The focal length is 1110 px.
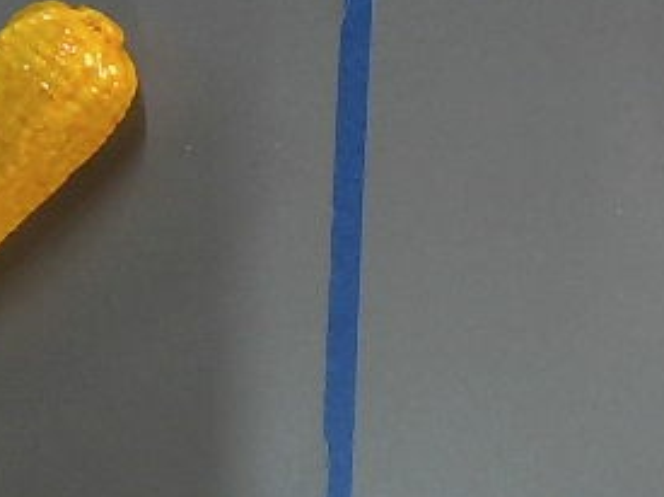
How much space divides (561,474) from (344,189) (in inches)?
4.61

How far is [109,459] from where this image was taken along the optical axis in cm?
37.5

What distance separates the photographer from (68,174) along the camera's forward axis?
36.9 centimetres

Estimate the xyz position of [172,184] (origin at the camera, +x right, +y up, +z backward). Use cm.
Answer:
(-5.1, 2.1, -36.7)

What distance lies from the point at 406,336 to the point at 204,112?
9.8 cm

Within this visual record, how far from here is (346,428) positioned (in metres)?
0.369

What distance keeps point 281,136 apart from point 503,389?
0.360ft

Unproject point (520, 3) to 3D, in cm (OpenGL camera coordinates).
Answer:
(6.1, 8.0, -35.4)

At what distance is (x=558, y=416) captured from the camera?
0.364 m

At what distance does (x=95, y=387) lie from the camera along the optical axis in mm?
374

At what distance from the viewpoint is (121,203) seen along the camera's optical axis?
36.8 centimetres

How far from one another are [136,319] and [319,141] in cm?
8.2

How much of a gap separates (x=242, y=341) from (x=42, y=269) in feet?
0.222

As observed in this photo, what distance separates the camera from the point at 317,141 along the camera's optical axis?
14.26 inches

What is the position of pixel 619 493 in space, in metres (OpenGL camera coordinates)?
(0.094, -0.080, -0.365)

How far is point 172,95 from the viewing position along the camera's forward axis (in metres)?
0.364

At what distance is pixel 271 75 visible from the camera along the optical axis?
0.362 meters

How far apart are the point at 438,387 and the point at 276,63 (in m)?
0.117
